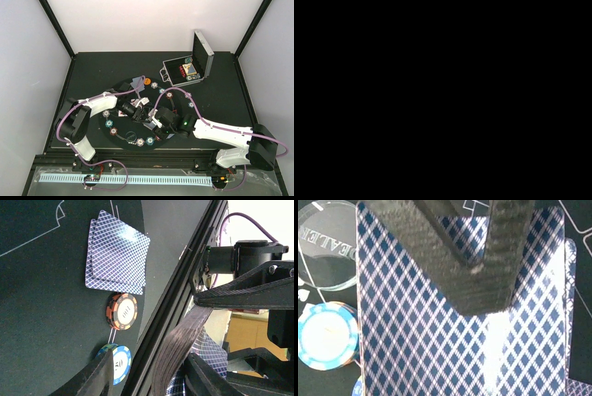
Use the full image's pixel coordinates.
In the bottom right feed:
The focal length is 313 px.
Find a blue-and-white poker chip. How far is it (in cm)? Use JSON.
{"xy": [327, 336], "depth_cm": 18.3}
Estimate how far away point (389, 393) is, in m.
0.081
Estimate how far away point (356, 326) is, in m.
0.184
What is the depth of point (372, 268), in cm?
8.3
